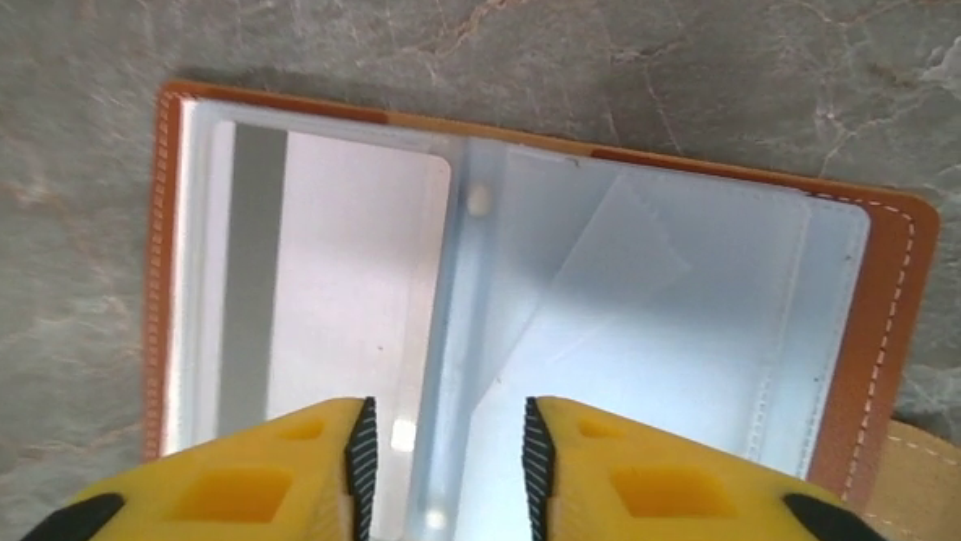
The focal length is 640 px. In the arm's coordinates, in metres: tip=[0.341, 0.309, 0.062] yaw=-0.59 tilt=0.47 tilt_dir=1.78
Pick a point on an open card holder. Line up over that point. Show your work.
Open card holder: at (669, 289)
Where the gripper would land: (510, 342)
Gap right in the picture ~ 0.029 m
Gap up in the picture ~ 0.014 m
Picture right, in the arm's axes = (cos(yaw), sin(yaw)) = (cos(-0.59), sin(-0.59)) = (0.831, -0.556)
Picture up, in the arm's axes = (-sin(yaw), cos(yaw)) = (0.556, 0.831)
Move = gap right * picture right + gap up * picture up = 0.029 * (0.831, -0.556) + 0.014 * (0.556, 0.831) = (0.032, -0.004) m
Goal = tip + move = (0.341, 0.309) + (0.032, -0.004) = (0.373, 0.305) m
Distance to move = sqrt(0.032**2 + (-0.004)**2) = 0.032 m
Lined up before moving (within 0.02 m)? 0.032 >= 0.02, so no
